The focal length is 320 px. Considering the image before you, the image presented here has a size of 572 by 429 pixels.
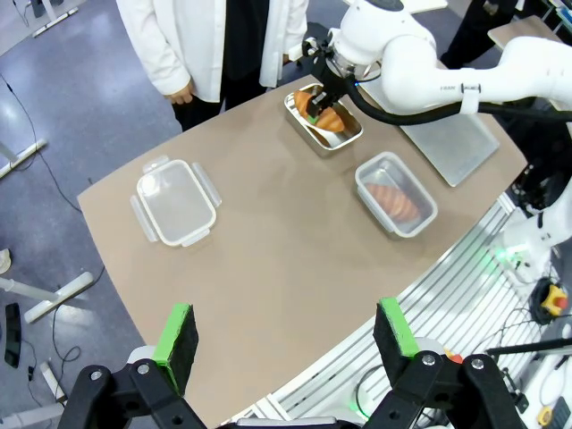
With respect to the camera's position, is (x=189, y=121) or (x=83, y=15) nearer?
(x=189, y=121)

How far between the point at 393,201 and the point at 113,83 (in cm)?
200.9

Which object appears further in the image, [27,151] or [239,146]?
[27,151]

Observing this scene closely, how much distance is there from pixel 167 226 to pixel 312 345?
38.7 cm

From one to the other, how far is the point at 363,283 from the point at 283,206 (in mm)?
240

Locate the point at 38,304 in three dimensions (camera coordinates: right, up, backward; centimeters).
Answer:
(-131.0, -45.1, -132.5)

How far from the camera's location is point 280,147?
2.486ft

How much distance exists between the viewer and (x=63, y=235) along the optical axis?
4.870 feet

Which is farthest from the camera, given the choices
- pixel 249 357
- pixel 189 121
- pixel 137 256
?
pixel 189 121

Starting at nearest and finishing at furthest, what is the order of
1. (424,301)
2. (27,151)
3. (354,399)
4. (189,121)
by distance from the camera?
(354,399) < (424,301) < (189,121) < (27,151)

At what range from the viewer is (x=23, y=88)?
1.773 m

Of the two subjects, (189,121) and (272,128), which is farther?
(189,121)

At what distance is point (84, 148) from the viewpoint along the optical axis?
1.665 meters

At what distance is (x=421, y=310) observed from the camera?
0.795 m

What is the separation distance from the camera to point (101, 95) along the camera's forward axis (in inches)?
71.13

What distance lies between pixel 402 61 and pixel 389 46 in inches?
1.64

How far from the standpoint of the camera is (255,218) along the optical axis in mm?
689

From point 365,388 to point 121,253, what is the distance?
0.648 meters

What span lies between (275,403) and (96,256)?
1.269 meters

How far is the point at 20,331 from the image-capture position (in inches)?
50.17

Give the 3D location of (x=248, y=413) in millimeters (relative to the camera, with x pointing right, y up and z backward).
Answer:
(-88, -450, -657)

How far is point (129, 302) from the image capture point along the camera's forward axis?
0.597 m

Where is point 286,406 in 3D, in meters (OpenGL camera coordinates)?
(0.002, -0.441, -0.680)
